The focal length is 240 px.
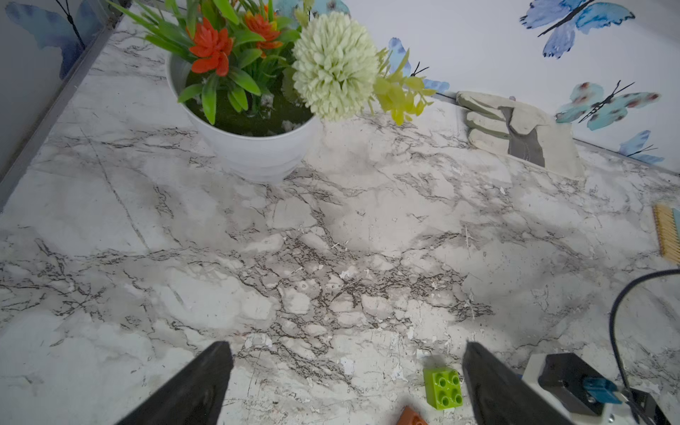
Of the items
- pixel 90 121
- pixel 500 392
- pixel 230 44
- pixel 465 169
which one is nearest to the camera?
pixel 500 392

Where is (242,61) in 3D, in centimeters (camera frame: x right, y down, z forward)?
(-6.7, -9.7, 15.9)

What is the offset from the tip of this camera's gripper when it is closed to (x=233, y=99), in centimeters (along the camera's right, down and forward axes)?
(-7.7, -12.7, 7.1)

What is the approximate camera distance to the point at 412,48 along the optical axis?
1.288 ft

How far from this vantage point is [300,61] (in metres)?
0.165

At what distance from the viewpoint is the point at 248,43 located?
0.160m

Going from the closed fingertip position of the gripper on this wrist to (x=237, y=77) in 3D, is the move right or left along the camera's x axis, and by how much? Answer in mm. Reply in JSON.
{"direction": "left", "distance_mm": 70}

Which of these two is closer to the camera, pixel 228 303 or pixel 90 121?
pixel 228 303

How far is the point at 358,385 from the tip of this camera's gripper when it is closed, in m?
0.198

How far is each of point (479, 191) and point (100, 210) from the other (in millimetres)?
486

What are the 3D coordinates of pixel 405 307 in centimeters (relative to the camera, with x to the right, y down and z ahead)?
(7.6, 10.4, 29.1)

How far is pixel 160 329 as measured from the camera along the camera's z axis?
228 millimetres

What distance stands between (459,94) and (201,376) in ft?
1.674

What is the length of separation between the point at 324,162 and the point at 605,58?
47.7 cm

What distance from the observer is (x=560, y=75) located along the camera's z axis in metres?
0.409

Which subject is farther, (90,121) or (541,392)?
(90,121)

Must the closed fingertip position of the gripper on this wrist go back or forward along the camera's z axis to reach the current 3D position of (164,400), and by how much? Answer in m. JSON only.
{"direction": "back", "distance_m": 0.029}

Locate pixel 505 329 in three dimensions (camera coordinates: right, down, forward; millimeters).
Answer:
(213, 139, 313)

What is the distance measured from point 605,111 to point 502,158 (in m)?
0.254

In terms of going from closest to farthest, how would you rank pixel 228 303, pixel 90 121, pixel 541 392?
pixel 541 392
pixel 228 303
pixel 90 121

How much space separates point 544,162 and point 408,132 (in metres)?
0.264

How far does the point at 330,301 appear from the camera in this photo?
0.896ft

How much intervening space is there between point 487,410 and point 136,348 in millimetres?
283

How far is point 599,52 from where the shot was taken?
373mm

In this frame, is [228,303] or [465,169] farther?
[465,169]

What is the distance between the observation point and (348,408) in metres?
0.245

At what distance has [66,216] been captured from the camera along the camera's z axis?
239mm
